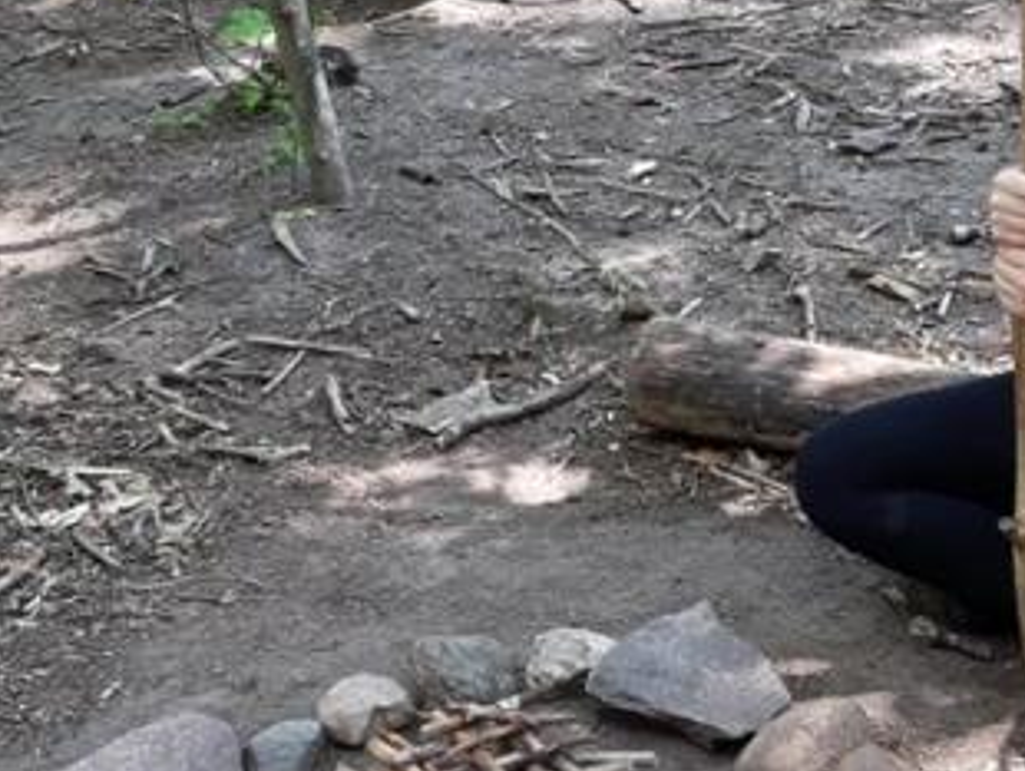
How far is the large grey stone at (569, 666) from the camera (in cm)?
343.0
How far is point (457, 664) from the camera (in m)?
3.398
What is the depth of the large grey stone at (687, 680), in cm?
330.9
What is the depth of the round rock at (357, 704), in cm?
327.7
